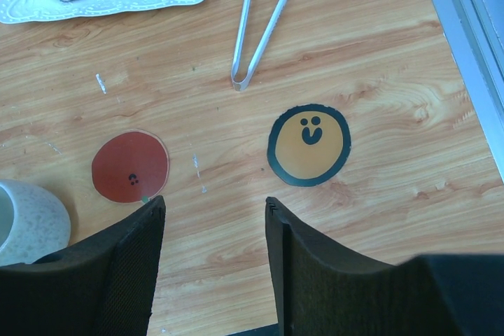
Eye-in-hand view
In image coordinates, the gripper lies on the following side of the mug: right.
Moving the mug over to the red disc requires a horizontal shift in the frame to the right.
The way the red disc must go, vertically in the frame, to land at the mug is down.
